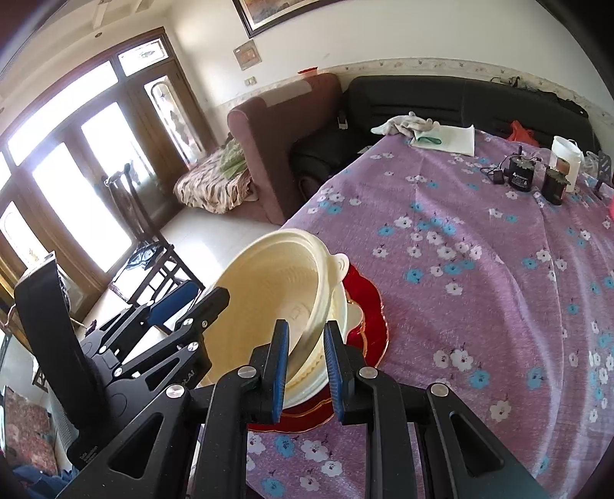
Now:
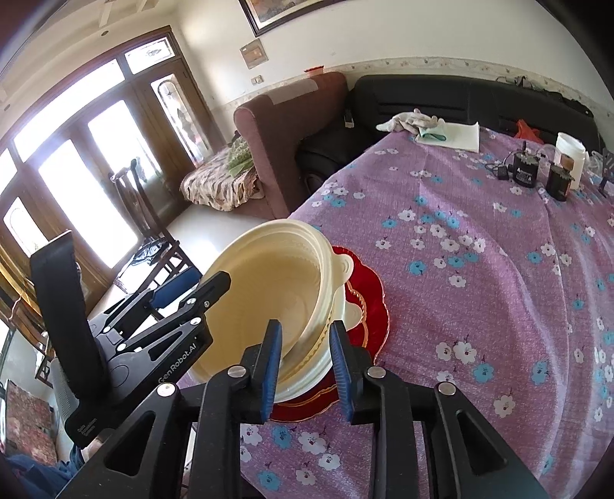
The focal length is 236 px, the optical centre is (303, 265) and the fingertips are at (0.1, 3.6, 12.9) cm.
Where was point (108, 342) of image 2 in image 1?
[104, 365]
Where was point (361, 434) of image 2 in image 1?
[361, 441]
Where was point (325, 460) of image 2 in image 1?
[328, 467]
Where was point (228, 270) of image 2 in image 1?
[227, 285]
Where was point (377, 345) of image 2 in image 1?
[377, 356]
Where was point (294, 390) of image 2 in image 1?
[296, 400]
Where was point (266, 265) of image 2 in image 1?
[266, 278]
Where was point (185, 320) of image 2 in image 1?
[182, 344]
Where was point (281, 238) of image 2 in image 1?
[280, 249]
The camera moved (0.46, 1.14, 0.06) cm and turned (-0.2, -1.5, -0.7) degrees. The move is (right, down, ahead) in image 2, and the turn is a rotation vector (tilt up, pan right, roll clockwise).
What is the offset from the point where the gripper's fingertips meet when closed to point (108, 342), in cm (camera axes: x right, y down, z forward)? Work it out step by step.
In image 1: (104, 365)
Lens distortion: too large to triangulate
Depth ≈ 11.4 cm
Right of the camera ≈ -13.4 cm
Down from the camera ≈ 5.3 cm
Offset = (right, down, depth) - fingertips = (-13.4, 5.3, 11.4) - (0.1, 3.6, 12.9) = (-13.5, 1.7, -1.5) cm
Is that point where the fingertips would close? no
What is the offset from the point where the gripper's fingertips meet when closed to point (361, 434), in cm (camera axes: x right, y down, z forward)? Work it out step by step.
In image 1: (361, 441)
Lens distortion: too large to triangulate
Depth ≈ 16.4 cm
Right of the camera ≈ 5.1 cm
Down from the camera ≈ 14.9 cm
Offset = (right, down, depth) - fingertips = (5.1, 14.9, 16.4) - (0.1, 3.6, 12.9) = (5.0, 11.3, 3.5) cm
Is that point where the fingertips would close? no
